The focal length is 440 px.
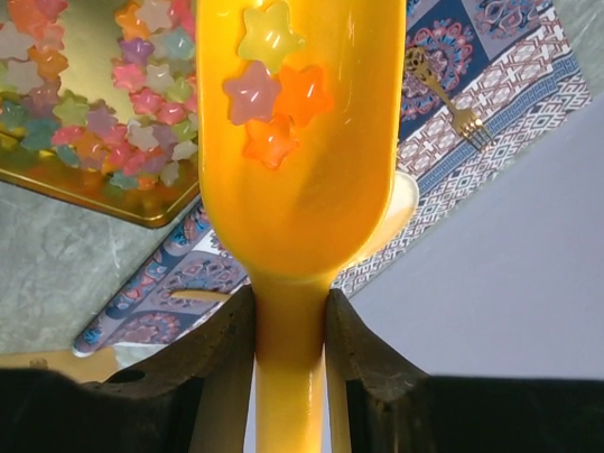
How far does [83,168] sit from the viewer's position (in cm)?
32.5

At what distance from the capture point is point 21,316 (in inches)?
17.70

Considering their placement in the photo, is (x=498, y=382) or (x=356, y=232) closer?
(x=498, y=382)

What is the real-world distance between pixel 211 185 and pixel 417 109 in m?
0.380

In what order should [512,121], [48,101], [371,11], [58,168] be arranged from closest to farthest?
[371,11]
[48,101]
[58,168]
[512,121]

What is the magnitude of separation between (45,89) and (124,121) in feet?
0.181

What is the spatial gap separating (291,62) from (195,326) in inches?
2.89

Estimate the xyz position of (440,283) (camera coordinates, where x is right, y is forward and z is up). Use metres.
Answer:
(0.224, 0.710, -0.091)

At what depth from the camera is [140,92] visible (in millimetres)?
303

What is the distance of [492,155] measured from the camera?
60.1 cm

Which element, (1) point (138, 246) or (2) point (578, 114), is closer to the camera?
(1) point (138, 246)

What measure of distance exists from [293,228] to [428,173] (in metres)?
0.478

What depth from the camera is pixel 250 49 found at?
0.385 ft

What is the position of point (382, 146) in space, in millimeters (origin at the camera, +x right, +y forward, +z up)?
(22, 121, 22)

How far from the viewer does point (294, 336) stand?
0.414 ft

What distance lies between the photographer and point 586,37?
0.484 metres

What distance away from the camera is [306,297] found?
0.404 feet

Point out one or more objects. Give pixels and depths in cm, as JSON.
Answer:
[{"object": "tin", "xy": [37, 172], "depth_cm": 29.8}, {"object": "yellow scoop", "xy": [299, 182], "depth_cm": 12.6}]
